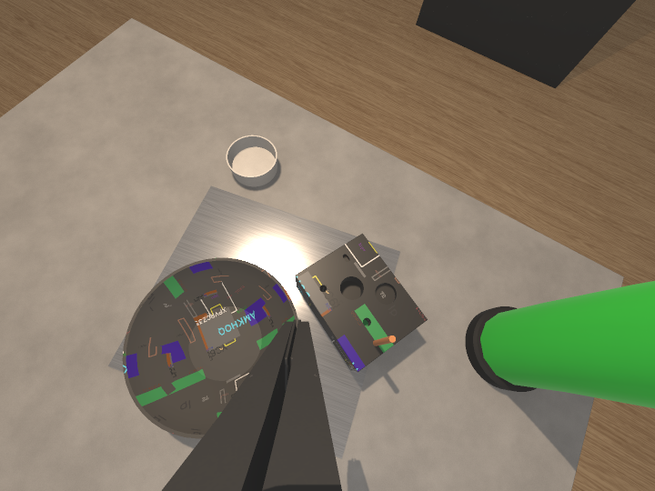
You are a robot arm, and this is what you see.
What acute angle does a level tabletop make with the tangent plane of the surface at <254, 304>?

45 degrees.

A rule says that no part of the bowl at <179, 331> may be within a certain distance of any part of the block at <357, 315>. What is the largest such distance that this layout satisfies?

15 mm.

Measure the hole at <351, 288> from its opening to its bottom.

19 mm.

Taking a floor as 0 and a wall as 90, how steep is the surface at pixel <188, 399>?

47 degrees.

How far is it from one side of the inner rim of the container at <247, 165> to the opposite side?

61 mm.

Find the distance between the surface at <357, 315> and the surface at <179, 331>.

190 mm.

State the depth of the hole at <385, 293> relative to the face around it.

6 mm.

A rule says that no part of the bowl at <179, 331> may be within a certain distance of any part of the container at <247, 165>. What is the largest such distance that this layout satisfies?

118 mm.

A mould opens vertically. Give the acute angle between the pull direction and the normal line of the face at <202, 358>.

0 degrees.

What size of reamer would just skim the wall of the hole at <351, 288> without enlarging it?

24 mm.

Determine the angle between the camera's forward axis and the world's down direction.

21 degrees.

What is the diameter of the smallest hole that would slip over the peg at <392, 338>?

5 mm.

